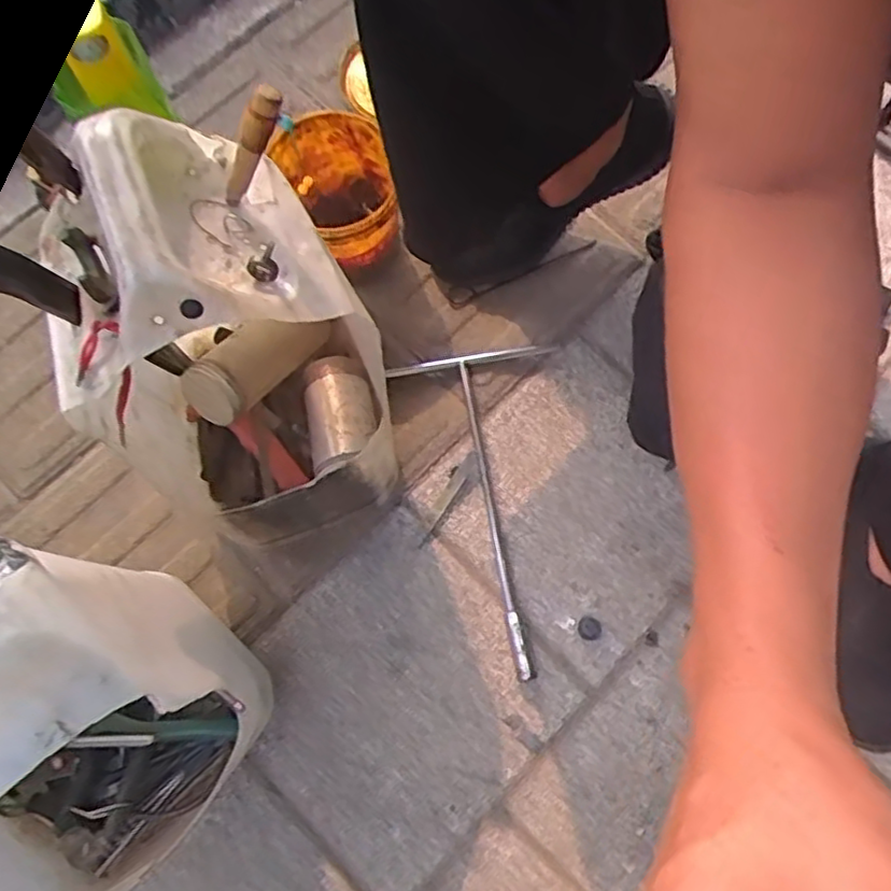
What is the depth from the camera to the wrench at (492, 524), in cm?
68.5
